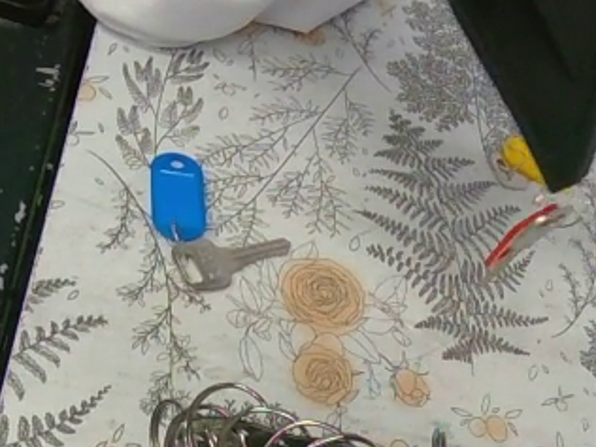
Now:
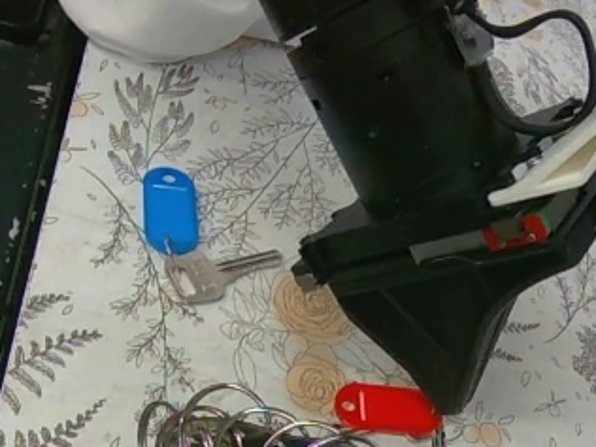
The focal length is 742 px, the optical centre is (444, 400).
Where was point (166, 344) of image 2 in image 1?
[172, 331]
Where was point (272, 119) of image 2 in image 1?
[282, 107]
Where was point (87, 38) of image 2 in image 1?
[96, 21]
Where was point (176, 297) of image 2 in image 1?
[182, 284]
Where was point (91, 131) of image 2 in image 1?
[99, 114]
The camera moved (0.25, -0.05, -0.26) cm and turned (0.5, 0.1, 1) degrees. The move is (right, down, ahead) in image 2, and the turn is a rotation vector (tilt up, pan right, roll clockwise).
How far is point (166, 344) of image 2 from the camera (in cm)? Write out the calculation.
Match in image 1: (172, 331)
Lens distortion: small
Corrected for the turn = (172, 331) rotated by (-0.5, -0.1, -1) degrees = (170, 342)
Shift in x = 170 - 166 = 4 px, too small to triangulate
Estimated depth: about 29.1 cm
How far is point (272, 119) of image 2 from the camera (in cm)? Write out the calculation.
Match in image 1: (282, 107)
Lens distortion: small
Corrected for the turn = (282, 107) rotated by (-0.5, -0.1, -1) degrees = (276, 117)
Shift in x = 276 - 272 = 4 px, too small to triangulate
Estimated depth: about 37.2 cm
